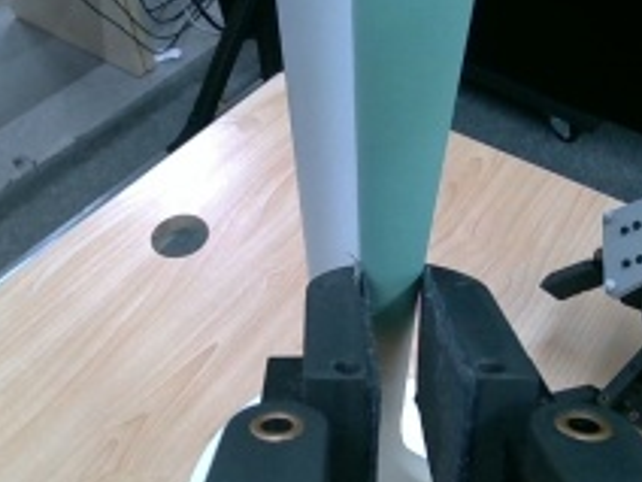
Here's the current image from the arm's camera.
range offset the point at (180, 237) behind the green handle at (416, 89) - 49 centimeters.
true distance the point at (180, 237) to the green handle at (416, 89) - 50 centimeters.
the point at (504, 295) depth from viewpoint - 50 centimeters.
d_depth(the point at (561, 107), the point at (407, 110)) - 141 centimeters.
range the point at (86, 374) to the point at (407, 110) - 45 centimeters.
the point at (207, 101) / the point at (561, 107) distance - 79 centimeters.
z offset the point at (74, 216) from the point at (86, 374) - 96 centimeters.
point-to-point distance the point at (504, 295)–the point at (74, 216) - 116 centimeters.
